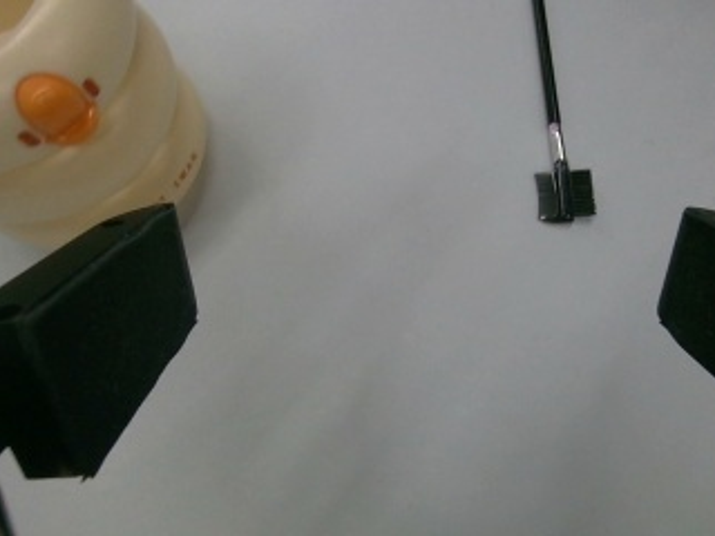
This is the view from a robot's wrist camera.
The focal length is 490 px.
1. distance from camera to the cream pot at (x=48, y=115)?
It's about 14.4 centimeters away.
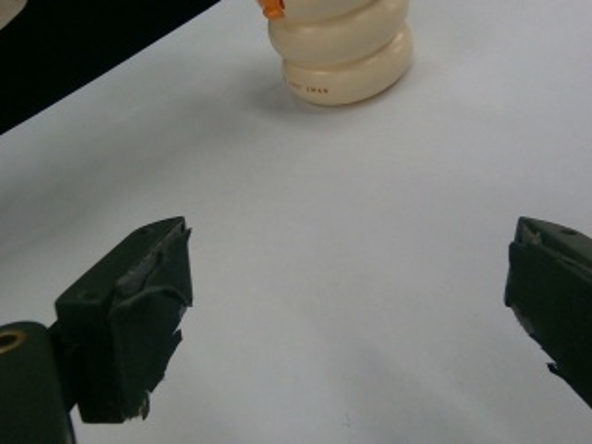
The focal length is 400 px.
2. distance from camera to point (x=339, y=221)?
It's about 23.1 centimeters away.
